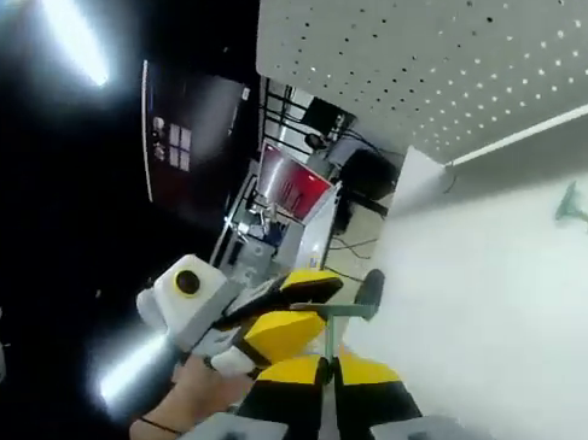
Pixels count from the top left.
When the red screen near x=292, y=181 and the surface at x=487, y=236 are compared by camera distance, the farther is the red screen near x=292, y=181.
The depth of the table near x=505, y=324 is 17 cm.
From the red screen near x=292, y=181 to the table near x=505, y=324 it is 69 cm.
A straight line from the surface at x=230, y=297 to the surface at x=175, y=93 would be 61 cm long.
